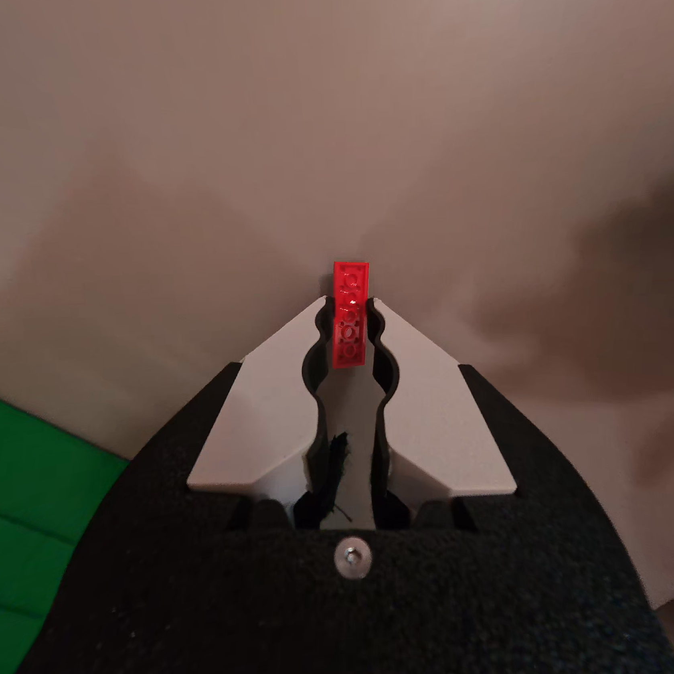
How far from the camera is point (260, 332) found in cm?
16.3

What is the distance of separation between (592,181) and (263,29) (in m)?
0.15

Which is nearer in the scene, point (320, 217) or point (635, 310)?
point (320, 217)

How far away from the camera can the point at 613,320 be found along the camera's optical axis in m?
0.17

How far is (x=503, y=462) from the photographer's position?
0.07 m

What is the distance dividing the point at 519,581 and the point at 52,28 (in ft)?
0.67

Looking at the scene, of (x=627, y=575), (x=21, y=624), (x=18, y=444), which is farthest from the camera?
(x=18, y=444)

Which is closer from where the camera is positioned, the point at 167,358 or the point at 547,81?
the point at 547,81

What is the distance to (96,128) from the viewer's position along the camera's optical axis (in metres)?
0.13

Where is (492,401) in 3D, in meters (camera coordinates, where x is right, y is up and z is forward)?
(0.040, -0.016, 0.082)

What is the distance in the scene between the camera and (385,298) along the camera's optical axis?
0.523ft

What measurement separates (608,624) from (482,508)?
2.1 centimetres

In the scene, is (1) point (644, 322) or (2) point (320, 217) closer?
(2) point (320, 217)

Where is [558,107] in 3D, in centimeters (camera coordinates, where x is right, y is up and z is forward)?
(9.3, 9.7, 13.1)

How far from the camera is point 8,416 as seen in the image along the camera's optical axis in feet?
0.54

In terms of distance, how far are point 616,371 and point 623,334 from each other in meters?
0.02

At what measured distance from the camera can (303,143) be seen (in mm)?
133

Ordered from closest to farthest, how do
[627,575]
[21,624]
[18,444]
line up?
1. [627,575]
2. [21,624]
3. [18,444]

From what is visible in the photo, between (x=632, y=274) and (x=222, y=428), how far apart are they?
205 mm

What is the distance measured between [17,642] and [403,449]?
14.2 centimetres

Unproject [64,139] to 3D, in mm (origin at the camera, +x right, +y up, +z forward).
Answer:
(-105, 77, 129)

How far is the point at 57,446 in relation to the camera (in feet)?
0.55

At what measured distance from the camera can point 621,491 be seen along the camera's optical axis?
0.722ft
